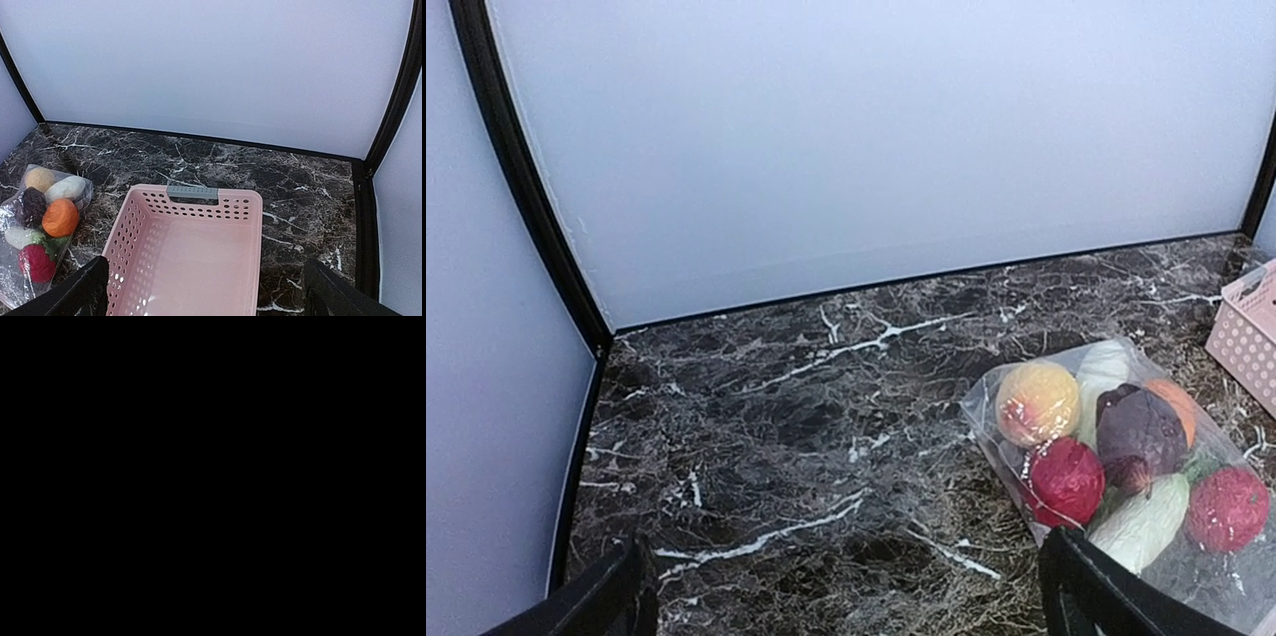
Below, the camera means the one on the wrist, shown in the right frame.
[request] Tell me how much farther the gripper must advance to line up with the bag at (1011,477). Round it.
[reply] About 0.20 m
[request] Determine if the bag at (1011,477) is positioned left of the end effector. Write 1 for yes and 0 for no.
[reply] 0
